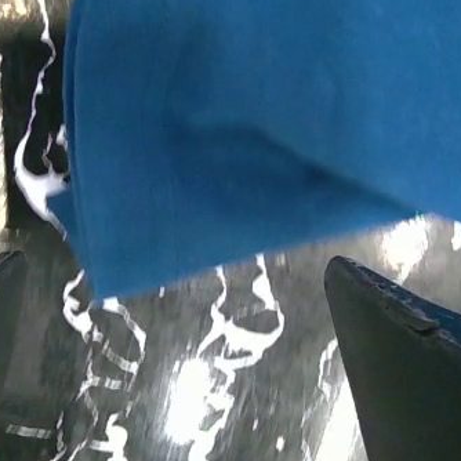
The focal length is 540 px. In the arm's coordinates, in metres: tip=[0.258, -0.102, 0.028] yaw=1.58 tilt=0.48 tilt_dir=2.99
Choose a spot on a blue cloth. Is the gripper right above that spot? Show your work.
Blue cloth: at (316, 53)
Going straight down, the gripper lands at: (171, 245)
Gap right in the picture ≈ 0.038 m
Gap up in the picture ≈ 0.058 m
Picture right, in the arm's axes = (cos(yaw), sin(yaw)) = (cos(1.58), sin(1.58)) = (-0.009, 1.000)
Picture up, in the arm's axes = (-sin(yaw), cos(yaw)) = (-1.000, -0.009)
Move = gap right × picture right + gap up × picture up = 0.038 × (-0.009, 1.000) + 0.058 × (-1.000, -0.009) = (-0.058, 0.037) m
Goal = tip + move = (0.258, -0.102) + (-0.058, 0.037) = (0.200, -0.065) m
Distance to move = √((-0.058)² + 0.037²) = 0.069 m
Lined up (within 0.02 m)? 0.069 ≥ 0.02, so no
